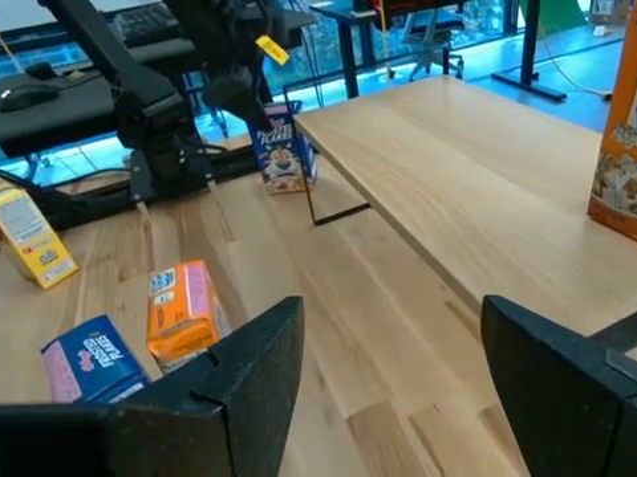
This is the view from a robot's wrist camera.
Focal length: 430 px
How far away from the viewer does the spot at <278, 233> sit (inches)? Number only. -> 22.2
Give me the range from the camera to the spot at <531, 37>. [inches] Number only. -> 117.6
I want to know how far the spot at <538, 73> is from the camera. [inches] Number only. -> 128.2
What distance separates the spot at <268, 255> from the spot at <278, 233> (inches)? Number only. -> 1.7
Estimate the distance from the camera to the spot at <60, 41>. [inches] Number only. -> 111.0
